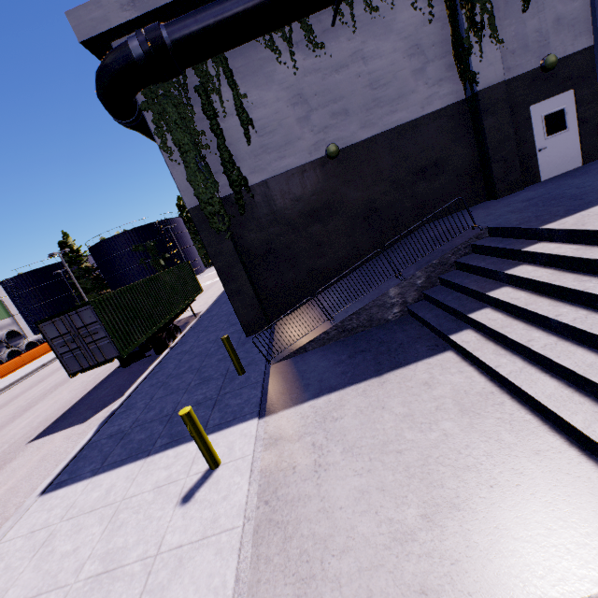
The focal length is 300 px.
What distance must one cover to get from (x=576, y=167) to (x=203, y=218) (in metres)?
13.0

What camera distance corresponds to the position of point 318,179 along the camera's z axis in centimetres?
1040

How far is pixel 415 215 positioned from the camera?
10.8 meters

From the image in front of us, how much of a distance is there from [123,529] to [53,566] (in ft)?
3.45

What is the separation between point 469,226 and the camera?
8.25 meters

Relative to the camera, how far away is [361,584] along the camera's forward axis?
291 cm

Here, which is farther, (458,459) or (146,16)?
(146,16)

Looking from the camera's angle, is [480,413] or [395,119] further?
[395,119]

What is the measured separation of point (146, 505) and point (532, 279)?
7644mm

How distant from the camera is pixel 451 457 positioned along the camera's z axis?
3.79 meters

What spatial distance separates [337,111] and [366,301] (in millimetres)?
6538

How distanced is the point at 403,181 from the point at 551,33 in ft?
19.8

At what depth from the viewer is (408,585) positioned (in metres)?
2.77

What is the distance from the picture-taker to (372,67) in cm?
961

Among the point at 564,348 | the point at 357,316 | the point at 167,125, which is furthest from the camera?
the point at 167,125

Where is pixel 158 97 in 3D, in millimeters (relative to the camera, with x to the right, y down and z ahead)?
(-4277, -6124, 9094)

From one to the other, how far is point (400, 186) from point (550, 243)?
18.9ft

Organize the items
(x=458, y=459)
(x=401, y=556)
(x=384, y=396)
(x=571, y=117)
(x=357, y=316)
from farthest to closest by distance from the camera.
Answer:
(x=571, y=117) → (x=357, y=316) → (x=384, y=396) → (x=458, y=459) → (x=401, y=556)

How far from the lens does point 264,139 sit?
10008 millimetres

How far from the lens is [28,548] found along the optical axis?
502 centimetres

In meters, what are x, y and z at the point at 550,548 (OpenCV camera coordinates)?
(2.23, 2.21, 2.65)

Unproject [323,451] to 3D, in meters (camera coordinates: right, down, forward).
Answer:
(0.39, 2.38, 4.66)
